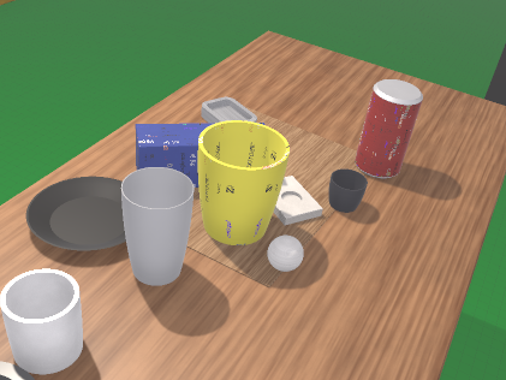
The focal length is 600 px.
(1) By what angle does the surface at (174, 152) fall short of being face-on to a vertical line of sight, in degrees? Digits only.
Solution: 87
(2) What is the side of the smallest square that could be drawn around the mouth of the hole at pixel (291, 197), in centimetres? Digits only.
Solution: 2.7
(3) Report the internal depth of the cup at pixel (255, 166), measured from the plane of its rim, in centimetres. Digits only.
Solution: 10.8
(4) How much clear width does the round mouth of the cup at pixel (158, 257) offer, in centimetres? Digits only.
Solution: 6.7
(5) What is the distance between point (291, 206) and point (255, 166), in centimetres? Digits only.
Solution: 7.0
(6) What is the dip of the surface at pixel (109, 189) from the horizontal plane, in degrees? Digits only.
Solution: 31
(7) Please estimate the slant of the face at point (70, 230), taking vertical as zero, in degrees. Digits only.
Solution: 90
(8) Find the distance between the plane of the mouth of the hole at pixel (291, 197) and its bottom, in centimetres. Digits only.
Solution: 0.5
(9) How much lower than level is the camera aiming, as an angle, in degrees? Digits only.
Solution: 36
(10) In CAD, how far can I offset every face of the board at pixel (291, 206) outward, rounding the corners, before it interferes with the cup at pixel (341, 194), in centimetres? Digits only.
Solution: 2.0
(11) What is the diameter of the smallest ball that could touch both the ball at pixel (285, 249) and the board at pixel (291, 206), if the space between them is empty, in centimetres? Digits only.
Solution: 5.4
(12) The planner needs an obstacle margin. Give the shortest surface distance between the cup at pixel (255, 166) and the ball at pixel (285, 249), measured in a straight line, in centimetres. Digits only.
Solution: 2.5
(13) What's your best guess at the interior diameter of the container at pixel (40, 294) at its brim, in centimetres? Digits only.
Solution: 5.5
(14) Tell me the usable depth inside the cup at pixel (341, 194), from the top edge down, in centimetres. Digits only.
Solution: 3.2
